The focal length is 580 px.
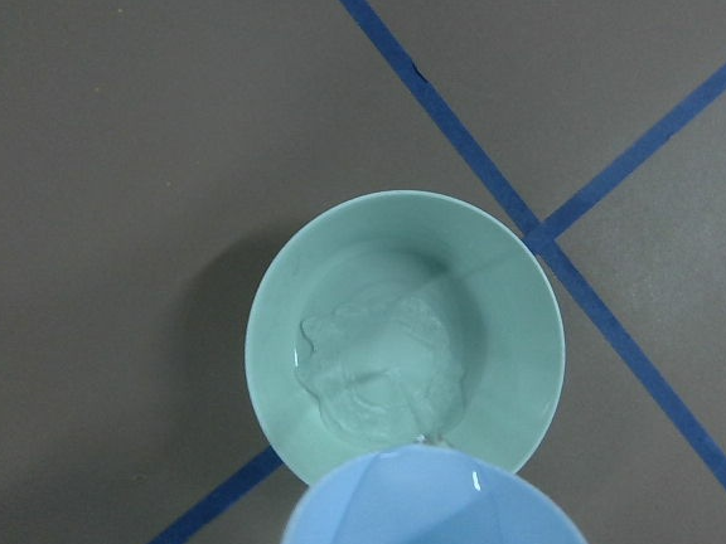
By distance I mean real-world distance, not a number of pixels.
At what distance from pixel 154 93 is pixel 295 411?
15.2cm

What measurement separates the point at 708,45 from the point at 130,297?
0.29m

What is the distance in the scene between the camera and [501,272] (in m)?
0.23

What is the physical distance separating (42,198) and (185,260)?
67 millimetres

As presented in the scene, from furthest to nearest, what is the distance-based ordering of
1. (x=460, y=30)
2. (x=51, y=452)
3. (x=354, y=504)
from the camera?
1. (x=460, y=30)
2. (x=51, y=452)
3. (x=354, y=504)

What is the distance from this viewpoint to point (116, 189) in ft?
0.84

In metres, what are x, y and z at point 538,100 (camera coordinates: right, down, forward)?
(0.082, -0.080, 0.271)

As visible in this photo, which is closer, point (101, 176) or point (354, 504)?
point (354, 504)

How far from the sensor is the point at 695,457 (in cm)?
26.6

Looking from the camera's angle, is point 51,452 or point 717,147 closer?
point 51,452

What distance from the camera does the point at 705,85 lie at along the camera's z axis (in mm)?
277

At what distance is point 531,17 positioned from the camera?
0.27 meters

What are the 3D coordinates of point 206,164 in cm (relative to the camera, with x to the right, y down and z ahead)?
(-7.0, -4.8, 25.9)

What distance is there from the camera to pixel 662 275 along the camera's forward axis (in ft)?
0.89

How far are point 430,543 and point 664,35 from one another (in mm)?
253

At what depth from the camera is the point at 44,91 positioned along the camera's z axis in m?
0.26

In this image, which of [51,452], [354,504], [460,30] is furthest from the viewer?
[460,30]

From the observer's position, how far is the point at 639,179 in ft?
0.89

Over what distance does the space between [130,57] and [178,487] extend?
0.624 ft

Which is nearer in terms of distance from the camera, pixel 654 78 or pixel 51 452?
pixel 51 452

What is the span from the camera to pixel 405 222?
227mm

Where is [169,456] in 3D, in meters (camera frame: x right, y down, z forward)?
(-0.083, 0.080, 0.251)

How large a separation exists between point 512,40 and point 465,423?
6.99 inches
